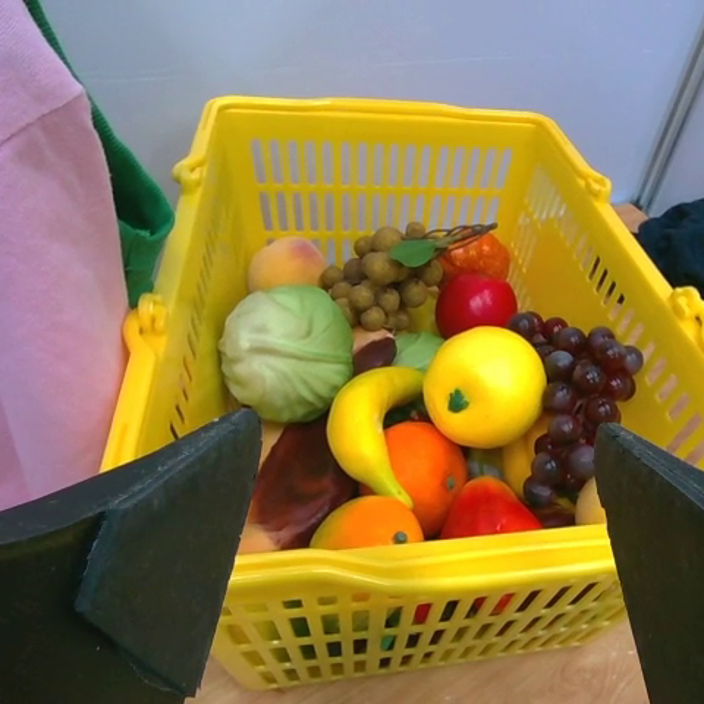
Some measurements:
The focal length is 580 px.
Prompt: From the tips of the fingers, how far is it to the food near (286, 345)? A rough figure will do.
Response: around 0.24 m

